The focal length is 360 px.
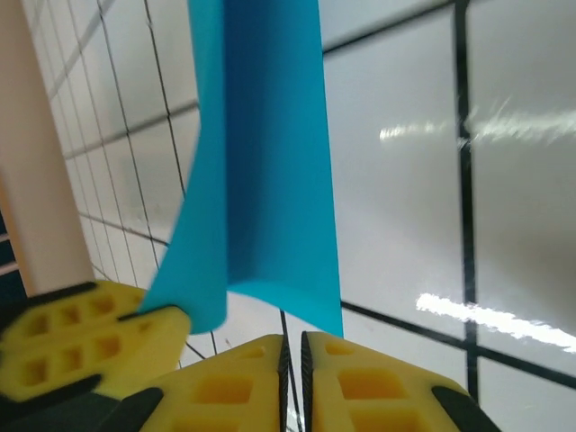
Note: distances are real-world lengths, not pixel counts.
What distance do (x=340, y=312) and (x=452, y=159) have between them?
81 millimetres

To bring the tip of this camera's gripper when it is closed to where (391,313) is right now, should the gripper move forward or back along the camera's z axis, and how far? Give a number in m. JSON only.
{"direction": "forward", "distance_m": 0.040}

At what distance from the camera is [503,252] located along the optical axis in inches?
3.81

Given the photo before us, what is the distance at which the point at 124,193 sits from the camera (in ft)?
1.235

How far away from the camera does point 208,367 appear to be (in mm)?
70

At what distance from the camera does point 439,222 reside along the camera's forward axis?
109mm

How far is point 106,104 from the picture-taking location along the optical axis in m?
0.350

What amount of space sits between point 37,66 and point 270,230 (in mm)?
684

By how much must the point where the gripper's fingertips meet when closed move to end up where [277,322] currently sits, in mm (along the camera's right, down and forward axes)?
(-8, 23, 104)

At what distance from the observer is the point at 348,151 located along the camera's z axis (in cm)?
13.0

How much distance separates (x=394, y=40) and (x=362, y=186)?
0.048m

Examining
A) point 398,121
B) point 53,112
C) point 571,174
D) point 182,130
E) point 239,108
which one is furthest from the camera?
point 53,112

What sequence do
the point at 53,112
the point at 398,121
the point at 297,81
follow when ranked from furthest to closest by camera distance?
the point at 53,112 > the point at 297,81 > the point at 398,121

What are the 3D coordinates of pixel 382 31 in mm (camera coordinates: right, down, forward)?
(29, -58, 109)

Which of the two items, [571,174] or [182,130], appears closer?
[571,174]

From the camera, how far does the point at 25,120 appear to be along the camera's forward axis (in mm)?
626

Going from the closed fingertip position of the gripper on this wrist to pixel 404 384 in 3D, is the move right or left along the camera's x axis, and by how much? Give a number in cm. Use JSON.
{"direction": "right", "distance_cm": 1.9}

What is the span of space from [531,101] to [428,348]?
0.275 ft

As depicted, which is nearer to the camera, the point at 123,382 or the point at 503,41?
the point at 503,41

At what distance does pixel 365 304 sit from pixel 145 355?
87 mm

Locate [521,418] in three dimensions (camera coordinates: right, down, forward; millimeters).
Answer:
(69, 58, 104)

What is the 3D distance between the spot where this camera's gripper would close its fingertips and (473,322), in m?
0.057

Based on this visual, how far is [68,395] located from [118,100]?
10.86 inches

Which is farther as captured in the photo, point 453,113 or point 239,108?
point 239,108

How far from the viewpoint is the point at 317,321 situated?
16.8 cm

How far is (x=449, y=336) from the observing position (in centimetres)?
11.6

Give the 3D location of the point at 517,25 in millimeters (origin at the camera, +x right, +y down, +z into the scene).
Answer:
(54, -45, 82)
